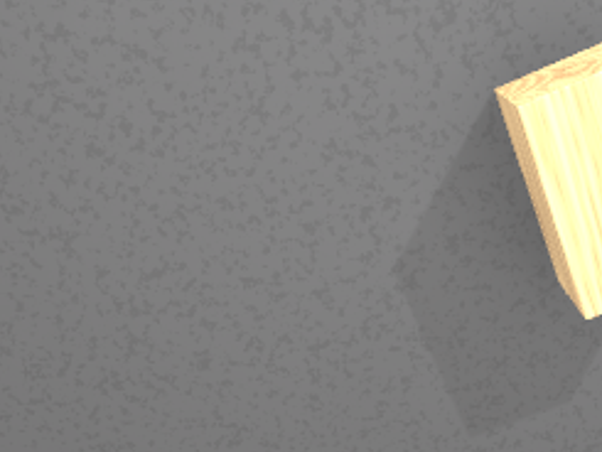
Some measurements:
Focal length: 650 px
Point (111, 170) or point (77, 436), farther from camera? point (77, 436)
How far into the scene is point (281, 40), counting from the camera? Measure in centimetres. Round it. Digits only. 21
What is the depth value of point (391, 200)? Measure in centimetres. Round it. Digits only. 23
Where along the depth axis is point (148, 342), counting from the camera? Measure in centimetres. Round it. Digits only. 25
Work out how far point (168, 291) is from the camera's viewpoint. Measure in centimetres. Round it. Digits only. 25
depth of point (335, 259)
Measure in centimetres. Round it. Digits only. 24
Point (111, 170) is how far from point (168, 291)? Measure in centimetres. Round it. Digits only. 5
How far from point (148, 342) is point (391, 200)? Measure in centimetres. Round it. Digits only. 11
